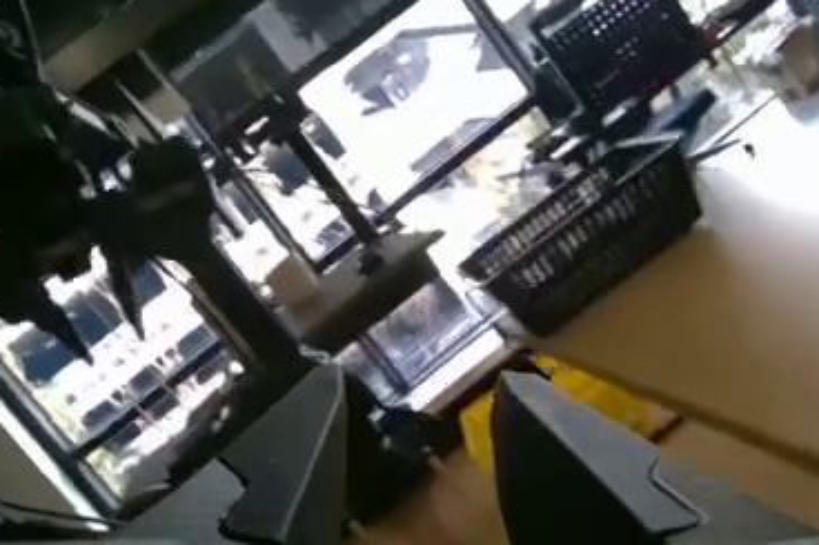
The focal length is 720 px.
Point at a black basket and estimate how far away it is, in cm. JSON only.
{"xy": [624, 210], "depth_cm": 46.3}
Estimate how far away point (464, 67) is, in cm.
330.9
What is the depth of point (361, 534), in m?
0.748
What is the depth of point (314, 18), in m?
3.292
